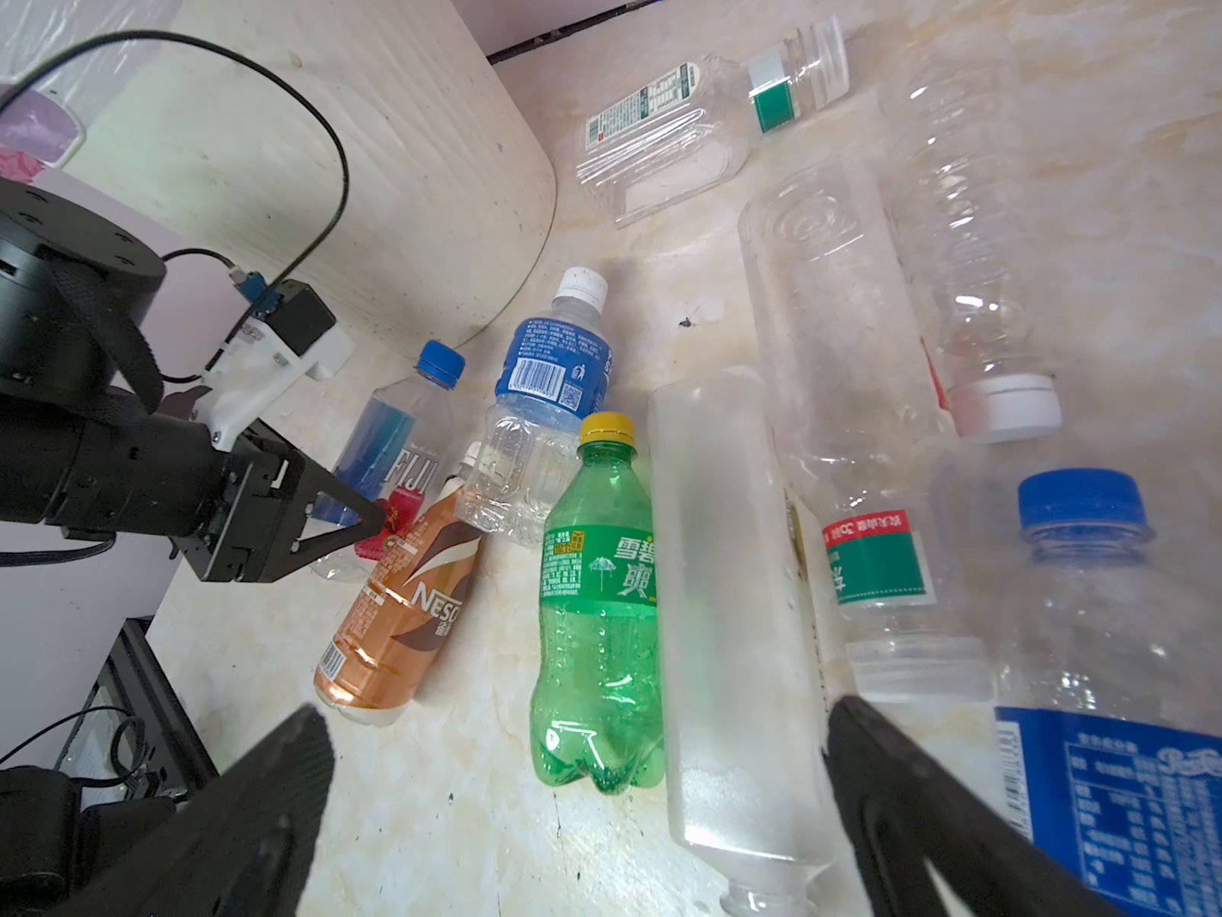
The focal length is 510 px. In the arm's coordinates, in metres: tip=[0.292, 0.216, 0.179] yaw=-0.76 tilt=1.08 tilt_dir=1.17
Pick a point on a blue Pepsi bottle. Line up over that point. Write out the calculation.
Blue Pepsi bottle: at (1136, 715)
Going straight down, the gripper lands at: (747, 731)
Error right in the picture ≈ 0.101 m
Error up in the picture ≈ 0.002 m
Picture right, in the arm's axes = (cos(yaw), sin(yaw)) = (cos(-0.76), sin(-0.76)) = (0.725, -0.689)
Picture up, in the arm's axes = (-sin(yaw), cos(yaw)) = (0.689, 0.725)
Move = error right · picture right + error up · picture up = 0.101 · (0.725, -0.689) + 0.002 · (0.689, 0.725) = (0.075, -0.068) m
New position = tip + move = (0.292, 0.216) + (0.075, -0.068) = (0.367, 0.148) m
Length of the move = √(0.075² + (-0.068)²) = 0.101 m
Lined up before moving (within 0.02 m)? 0.101 ≥ 0.02, so no
